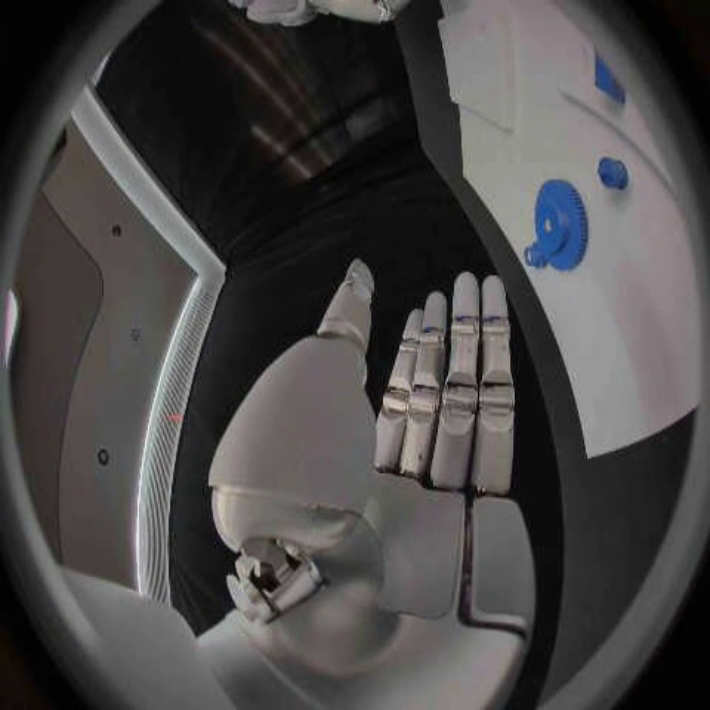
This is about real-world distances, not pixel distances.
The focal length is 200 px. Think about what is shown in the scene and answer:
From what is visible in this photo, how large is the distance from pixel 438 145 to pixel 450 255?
1.470 ft

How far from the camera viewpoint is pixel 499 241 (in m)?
0.22

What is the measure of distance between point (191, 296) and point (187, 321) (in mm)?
183

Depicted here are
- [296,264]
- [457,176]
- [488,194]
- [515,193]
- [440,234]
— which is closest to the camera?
[515,193]

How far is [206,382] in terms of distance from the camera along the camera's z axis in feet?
3.86

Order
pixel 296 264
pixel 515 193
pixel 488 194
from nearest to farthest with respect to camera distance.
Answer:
pixel 515 193 < pixel 488 194 < pixel 296 264

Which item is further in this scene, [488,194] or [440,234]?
[440,234]

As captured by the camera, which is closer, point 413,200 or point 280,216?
point 413,200

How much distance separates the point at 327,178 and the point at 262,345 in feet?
2.93

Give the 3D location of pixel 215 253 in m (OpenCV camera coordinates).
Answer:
(-1.317, -0.755, 1.486)

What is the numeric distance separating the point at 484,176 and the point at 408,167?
3.181ft

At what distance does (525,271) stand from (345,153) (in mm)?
1154

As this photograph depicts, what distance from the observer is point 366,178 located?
1.02 meters

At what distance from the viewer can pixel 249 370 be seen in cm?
100.5

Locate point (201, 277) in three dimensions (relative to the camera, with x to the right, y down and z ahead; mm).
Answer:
(-1370, -551, 1398)

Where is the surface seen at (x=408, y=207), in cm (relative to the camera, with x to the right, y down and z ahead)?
(26.3, -60.1, 88.8)

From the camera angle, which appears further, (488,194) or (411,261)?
(411,261)

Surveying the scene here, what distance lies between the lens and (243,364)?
3.424 ft

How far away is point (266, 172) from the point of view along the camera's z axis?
985 millimetres

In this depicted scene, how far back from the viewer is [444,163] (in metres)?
0.33

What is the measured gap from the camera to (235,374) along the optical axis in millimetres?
1048

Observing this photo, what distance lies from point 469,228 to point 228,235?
172.5 centimetres

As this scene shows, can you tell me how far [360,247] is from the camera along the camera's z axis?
3.057 ft
